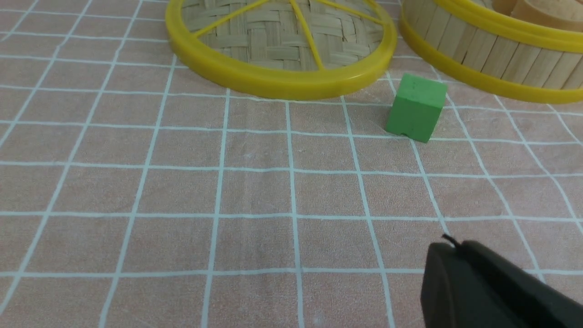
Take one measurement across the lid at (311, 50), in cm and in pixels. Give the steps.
True size ≈ 20.2 cm
Edge pixels: (172, 50), (394, 50)
Apparent size = 394 - 172 = 222 px
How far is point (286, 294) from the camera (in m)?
0.219
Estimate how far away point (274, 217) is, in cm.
25.5
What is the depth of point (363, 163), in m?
0.298
